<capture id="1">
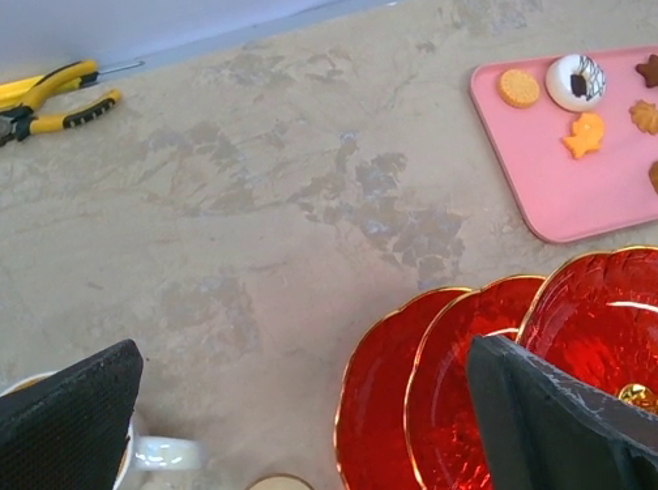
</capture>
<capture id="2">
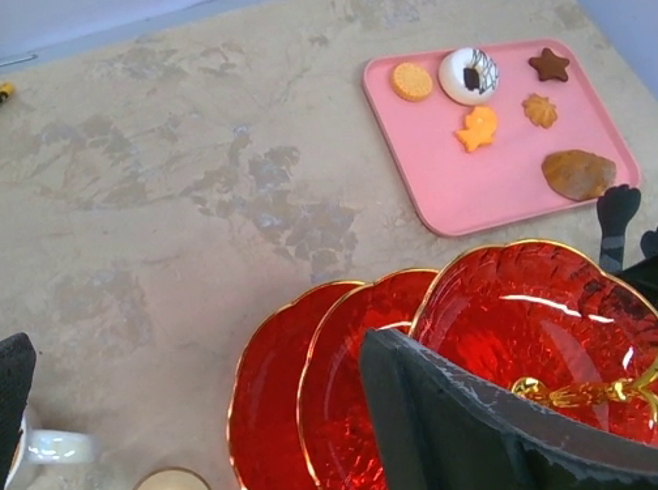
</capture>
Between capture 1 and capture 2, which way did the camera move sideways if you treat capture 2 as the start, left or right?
Left.
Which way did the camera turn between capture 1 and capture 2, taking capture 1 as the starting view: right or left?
Right.
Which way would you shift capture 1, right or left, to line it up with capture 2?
Left.
